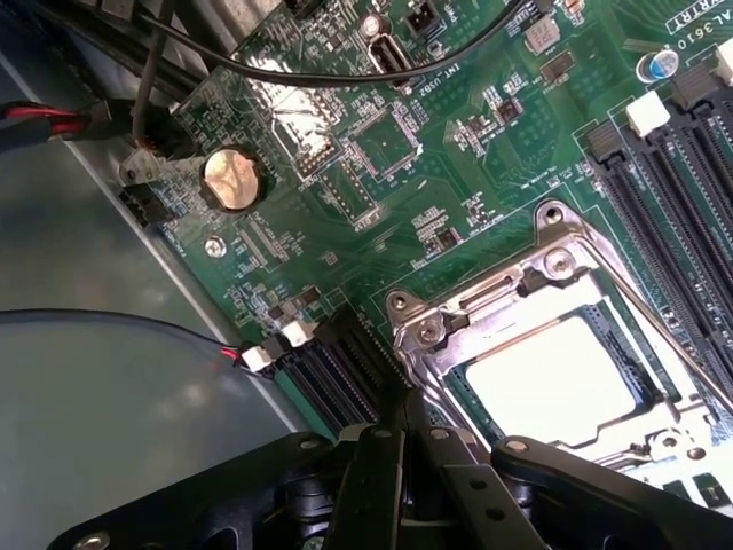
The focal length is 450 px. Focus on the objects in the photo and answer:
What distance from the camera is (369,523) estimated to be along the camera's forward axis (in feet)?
0.241

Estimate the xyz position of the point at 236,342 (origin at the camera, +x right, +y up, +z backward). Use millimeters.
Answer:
(-51, -24, -178)

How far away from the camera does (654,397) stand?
141mm

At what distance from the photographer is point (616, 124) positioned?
0.122 m

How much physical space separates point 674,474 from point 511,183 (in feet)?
0.383

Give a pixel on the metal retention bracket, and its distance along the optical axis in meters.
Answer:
[549, 266], 0.135 meters

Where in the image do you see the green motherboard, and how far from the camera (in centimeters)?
[345, 150], 14.4 centimeters

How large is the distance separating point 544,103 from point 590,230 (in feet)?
0.128

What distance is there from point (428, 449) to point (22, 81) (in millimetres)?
180

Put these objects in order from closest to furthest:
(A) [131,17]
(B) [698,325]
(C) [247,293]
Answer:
(A) [131,17], (B) [698,325], (C) [247,293]

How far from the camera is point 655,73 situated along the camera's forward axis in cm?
11.1

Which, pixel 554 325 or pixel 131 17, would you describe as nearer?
pixel 131 17

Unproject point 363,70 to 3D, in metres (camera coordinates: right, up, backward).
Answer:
(-0.001, 0.063, -0.134)

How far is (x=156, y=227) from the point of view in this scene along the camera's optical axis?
171mm

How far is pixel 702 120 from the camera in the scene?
0.113 m

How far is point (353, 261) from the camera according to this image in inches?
6.17

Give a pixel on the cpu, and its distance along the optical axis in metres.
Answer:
[551,378], 0.145 metres

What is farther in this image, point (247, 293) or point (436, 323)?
point (247, 293)

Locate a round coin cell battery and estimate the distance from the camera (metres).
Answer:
(234,179), 0.151 metres

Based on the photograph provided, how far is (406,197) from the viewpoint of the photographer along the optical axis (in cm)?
14.4

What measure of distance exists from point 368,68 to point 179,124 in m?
0.069
